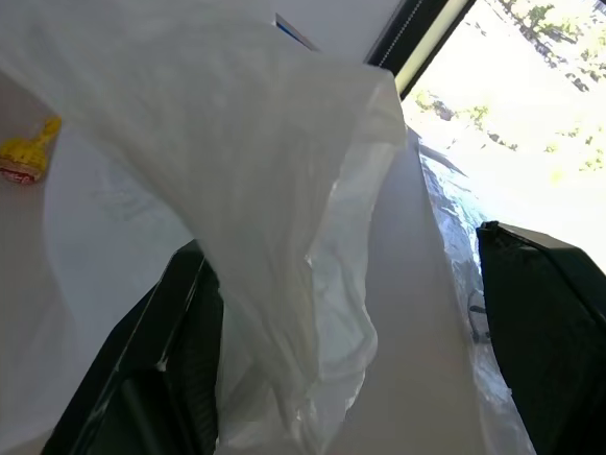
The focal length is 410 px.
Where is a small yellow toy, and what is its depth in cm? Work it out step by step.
Position in the image: (21, 160)
Endpoints: (25, 139), (43, 173)
Size in the image = √((43 − 25)² + (173 − 139)²) = 38 px
Real size ≈ 2.2 cm
Distance from the camera = focal length × real size ÷ size in the image = 410 × 2.2 ÷ 38 = 23.7 cm
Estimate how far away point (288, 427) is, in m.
0.081
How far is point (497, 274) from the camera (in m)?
0.091
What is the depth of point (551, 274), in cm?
7.0
